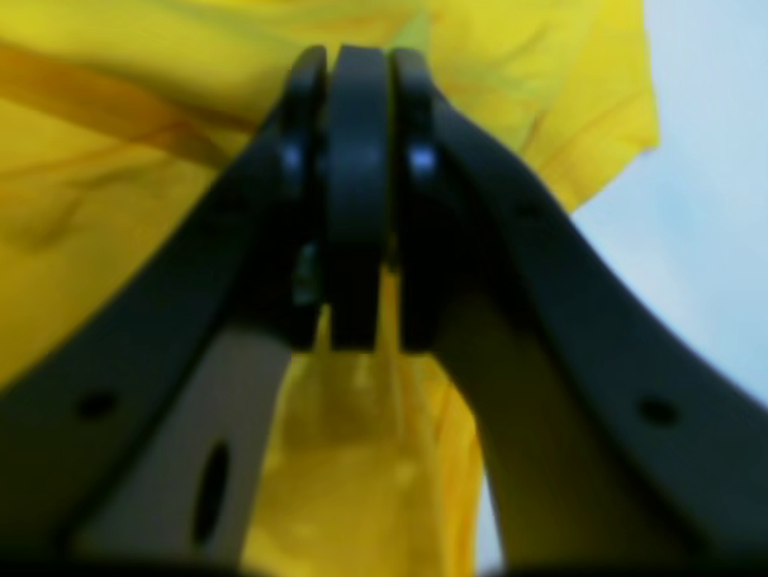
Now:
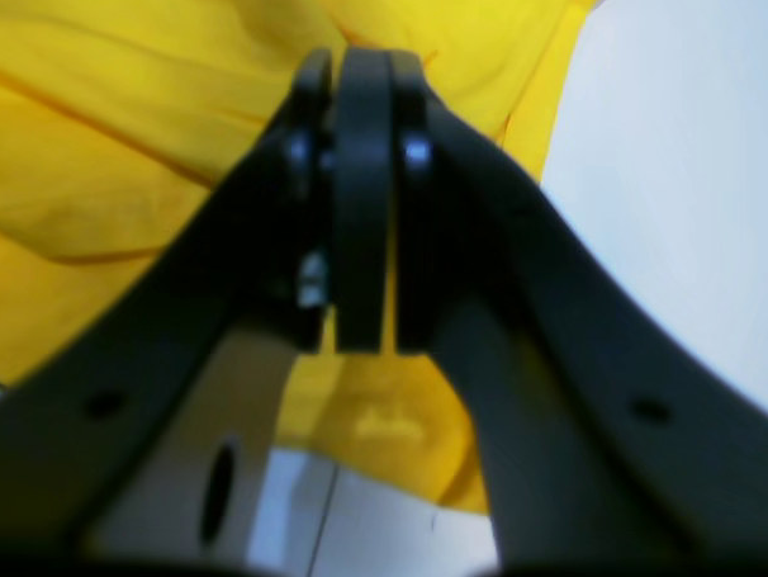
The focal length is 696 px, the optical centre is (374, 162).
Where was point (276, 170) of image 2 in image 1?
on the gripper
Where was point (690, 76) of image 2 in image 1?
out of view
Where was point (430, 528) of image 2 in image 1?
hidden
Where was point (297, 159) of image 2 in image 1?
on the gripper
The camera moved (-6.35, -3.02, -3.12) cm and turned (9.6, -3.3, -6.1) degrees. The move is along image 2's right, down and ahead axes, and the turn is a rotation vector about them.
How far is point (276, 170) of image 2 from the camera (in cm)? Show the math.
Same point in image 1: it moves with the camera, so can't triangulate
Depth by eye ≈ 9.0 cm
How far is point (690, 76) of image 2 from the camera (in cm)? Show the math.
Same point in image 1: out of view, so can't triangulate
Depth by eye ≈ 24.8 cm
